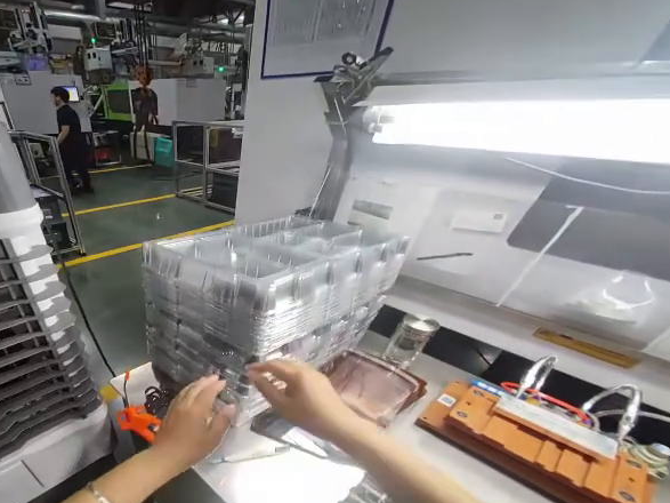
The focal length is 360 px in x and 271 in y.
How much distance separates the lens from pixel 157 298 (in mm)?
643

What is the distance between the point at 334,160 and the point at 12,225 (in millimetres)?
772

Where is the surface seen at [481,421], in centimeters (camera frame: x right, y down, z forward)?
(27.5, 44.7, 81.5)

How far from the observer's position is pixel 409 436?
0.82 metres

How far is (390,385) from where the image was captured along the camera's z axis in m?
0.88

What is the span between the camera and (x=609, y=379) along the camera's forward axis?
97.0 centimetres

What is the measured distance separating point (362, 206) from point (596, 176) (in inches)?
14.96

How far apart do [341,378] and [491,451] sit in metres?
0.31

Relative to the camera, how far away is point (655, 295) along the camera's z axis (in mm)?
811

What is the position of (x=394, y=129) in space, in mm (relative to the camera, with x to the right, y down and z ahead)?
(85, -276, 766)

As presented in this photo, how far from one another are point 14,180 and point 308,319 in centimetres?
50.8

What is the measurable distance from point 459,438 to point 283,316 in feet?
1.80

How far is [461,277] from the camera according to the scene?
3.135ft

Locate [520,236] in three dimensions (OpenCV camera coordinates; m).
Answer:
(0.324, -0.025, 0.886)

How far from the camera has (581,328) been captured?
89.7 centimetres

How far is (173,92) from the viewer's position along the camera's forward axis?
18.751 feet

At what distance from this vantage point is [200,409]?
0.37 meters

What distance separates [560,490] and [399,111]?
2.995 ft
